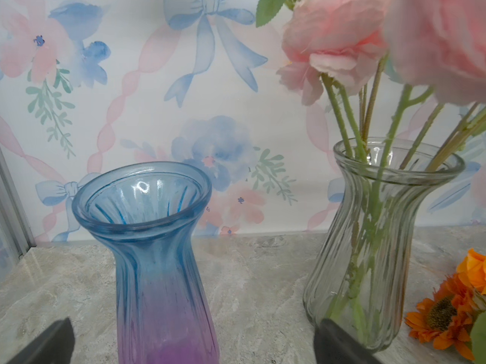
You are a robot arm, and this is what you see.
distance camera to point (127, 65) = 38.2 centimetres.
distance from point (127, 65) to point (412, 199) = 40.5 centimetres.
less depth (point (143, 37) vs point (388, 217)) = Point (388, 217).
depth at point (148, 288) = 17.7 centimetres.
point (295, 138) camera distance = 48.7 centimetres.
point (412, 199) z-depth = 25.5 centimetres.
